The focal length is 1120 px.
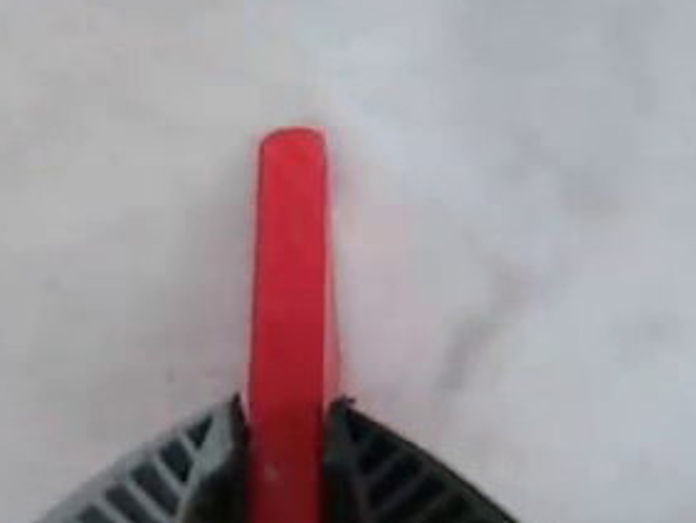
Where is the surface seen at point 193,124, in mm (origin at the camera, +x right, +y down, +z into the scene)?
(-18, -16, 130)

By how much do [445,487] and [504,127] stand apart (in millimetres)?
43

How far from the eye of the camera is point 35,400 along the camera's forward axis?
142mm

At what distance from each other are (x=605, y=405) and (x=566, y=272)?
0.064 feet

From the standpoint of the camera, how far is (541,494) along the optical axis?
15.1cm

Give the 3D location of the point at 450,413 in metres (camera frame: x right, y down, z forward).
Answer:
(0.013, 0.020, 0.146)

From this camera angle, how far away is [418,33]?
0.416 ft

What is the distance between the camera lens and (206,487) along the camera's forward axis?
11.5 cm

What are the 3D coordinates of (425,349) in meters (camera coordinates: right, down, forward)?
(0.010, 0.011, 0.142)

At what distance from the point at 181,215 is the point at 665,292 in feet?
0.197

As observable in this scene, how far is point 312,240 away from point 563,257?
3.2 centimetres

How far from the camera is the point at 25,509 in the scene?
148 millimetres

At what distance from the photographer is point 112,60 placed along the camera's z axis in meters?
0.127

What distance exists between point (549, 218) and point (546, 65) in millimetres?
19

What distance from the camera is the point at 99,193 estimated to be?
0.133 meters

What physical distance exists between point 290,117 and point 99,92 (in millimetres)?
22

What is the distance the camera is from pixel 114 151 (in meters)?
0.131

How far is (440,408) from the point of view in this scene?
5.73 inches
